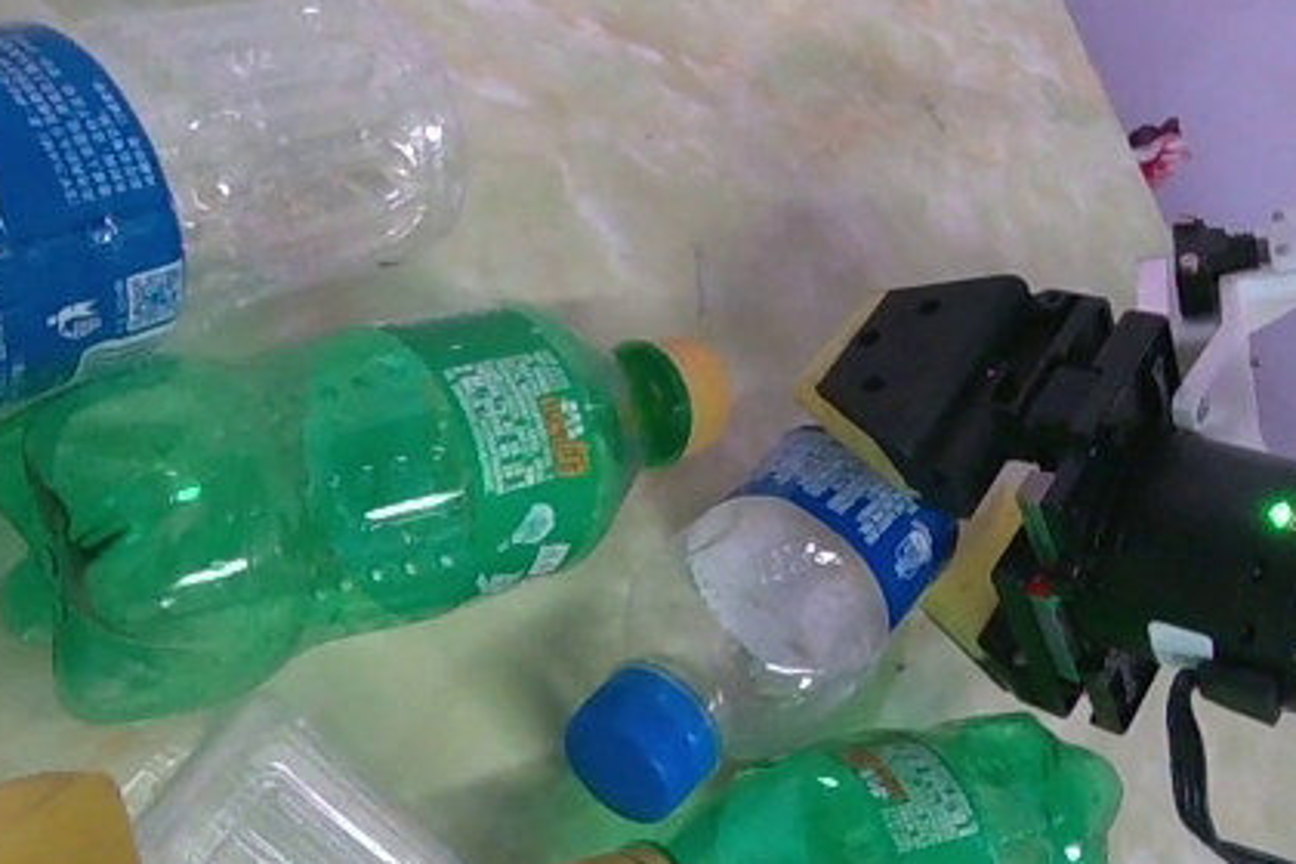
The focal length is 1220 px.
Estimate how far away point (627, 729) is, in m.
0.255
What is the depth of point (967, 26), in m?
0.579
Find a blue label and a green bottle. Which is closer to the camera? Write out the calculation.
Blue label: pixel (899, 538), depth ≈ 29.8 cm
Green bottle: pixel (220, 516), depth ≈ 19.9 cm
Depths: 19.9 < 29.8
Closer to the camera: green bottle
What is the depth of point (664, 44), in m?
0.417
